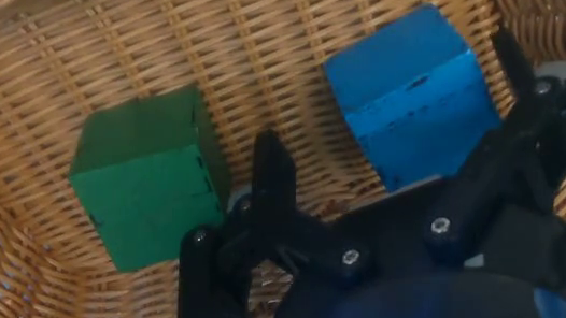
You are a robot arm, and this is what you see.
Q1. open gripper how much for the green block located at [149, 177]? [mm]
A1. 64

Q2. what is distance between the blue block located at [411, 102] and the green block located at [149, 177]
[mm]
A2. 101

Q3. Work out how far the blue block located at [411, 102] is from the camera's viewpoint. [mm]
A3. 237

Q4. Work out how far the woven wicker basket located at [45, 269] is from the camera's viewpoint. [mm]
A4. 322

